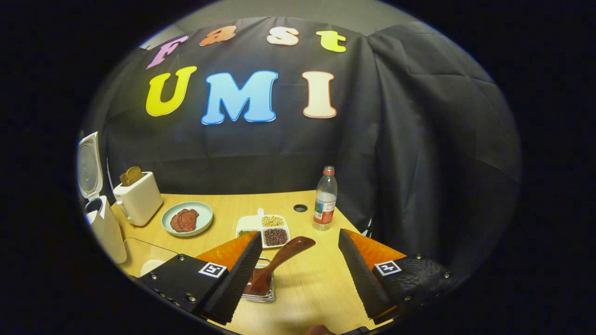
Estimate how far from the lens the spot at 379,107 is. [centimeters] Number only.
63
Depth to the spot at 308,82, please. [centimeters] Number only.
61
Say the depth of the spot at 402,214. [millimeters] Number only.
496
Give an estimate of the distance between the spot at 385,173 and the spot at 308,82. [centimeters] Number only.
62
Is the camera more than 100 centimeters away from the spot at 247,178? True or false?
False
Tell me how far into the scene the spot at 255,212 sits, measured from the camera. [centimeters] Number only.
52
